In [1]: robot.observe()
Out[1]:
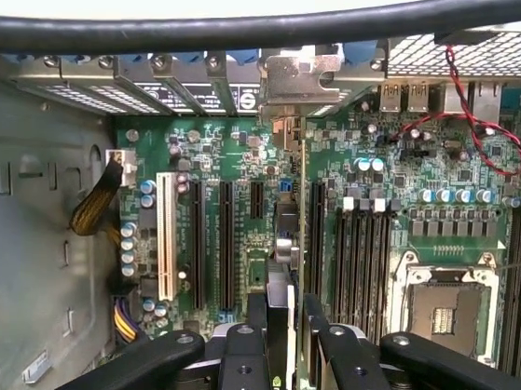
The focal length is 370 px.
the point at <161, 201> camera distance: 0.238 metres
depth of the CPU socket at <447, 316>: 0.261 metres
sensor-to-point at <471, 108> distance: 0.224 metres
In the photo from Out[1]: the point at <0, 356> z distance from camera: 0.143 metres
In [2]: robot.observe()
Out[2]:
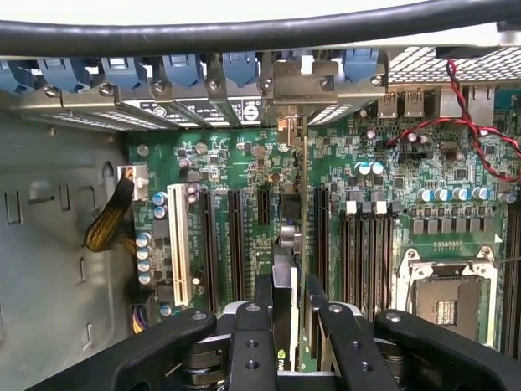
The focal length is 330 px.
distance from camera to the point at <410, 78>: 0.184 metres
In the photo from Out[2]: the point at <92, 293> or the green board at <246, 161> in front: The point at <92, 293>
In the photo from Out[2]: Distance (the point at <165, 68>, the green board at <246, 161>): 0.129 metres
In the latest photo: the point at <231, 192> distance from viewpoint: 0.231 metres
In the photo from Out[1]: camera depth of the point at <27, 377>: 0.160 metres
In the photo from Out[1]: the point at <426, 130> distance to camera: 0.251 metres
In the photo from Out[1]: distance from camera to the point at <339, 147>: 0.251 metres
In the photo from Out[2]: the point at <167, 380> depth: 0.091 metres
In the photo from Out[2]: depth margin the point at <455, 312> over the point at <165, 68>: 0.136 metres
